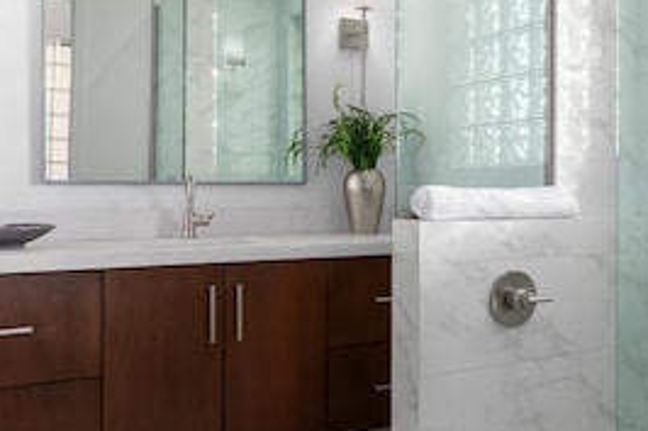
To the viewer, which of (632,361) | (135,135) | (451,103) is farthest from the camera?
(135,135)

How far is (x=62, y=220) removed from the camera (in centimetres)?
250

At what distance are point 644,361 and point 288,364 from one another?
3.28 feet

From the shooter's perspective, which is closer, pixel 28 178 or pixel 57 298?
pixel 57 298

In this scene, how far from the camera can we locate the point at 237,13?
8.75 ft

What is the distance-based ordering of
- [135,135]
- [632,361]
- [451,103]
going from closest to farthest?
1. [632,361]
2. [451,103]
3. [135,135]

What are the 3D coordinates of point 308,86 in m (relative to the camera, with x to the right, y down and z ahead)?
(-0.04, -0.48, 2.76)

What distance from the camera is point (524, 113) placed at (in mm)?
2056

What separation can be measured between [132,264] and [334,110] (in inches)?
42.5

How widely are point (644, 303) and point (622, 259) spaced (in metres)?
0.14

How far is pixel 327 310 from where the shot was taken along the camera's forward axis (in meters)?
2.22

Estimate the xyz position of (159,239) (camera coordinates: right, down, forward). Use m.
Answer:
(-0.52, 0.08, 2.56)

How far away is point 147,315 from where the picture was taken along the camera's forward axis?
2.03 m

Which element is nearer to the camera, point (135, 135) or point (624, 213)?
point (624, 213)

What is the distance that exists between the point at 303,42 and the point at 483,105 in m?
0.89

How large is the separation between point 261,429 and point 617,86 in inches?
55.9

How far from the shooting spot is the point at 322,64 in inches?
110

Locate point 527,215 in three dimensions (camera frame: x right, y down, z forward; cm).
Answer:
(55, 0, 189)

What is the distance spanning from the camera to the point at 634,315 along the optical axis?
1.84 m

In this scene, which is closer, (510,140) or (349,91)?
(510,140)

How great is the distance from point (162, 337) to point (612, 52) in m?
1.49

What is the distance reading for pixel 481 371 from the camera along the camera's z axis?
1.84m

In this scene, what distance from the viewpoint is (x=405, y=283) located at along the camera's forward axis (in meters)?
1.84
